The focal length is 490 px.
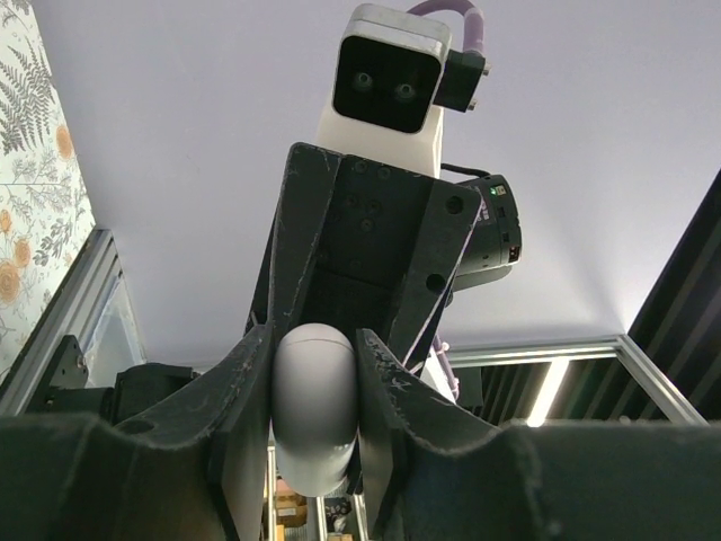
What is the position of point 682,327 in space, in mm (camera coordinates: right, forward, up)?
(1483, 2356, -265)

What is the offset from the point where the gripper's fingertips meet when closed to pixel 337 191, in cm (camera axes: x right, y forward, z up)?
(0.4, 6.1, 5.4)

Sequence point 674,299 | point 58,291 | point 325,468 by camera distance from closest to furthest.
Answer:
point 325,468
point 58,291
point 674,299

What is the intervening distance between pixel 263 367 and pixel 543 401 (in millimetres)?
4011

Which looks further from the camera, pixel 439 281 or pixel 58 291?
pixel 58 291

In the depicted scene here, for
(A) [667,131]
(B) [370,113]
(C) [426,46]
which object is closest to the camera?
(C) [426,46]

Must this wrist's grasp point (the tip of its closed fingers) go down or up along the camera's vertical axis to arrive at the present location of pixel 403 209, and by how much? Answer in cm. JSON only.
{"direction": "up", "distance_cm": 4.6}

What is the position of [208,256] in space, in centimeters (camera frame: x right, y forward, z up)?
(-24.1, 75.2, 2.2)

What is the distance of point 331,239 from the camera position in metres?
0.212

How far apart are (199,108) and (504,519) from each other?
66.8 cm

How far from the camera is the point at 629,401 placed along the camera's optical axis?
284.2 cm

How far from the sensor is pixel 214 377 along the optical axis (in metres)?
0.097

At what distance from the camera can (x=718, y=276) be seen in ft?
7.102

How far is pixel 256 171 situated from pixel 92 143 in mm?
219

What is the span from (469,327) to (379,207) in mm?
751

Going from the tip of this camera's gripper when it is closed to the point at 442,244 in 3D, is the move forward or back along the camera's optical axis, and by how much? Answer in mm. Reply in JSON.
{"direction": "forward", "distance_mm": 45}

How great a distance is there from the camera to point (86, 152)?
61.4 cm

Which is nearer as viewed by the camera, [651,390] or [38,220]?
[38,220]

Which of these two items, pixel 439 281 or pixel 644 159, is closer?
pixel 439 281

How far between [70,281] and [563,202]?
2.362ft

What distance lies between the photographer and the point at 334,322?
0.707 ft

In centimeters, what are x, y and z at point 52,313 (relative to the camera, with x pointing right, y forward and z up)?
(-34.1, 50.5, -4.8)

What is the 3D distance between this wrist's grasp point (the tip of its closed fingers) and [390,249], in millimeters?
75

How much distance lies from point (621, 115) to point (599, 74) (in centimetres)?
7.6

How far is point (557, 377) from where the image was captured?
11.697ft

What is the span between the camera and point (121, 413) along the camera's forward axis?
1.454ft

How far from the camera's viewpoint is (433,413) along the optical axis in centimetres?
8.2
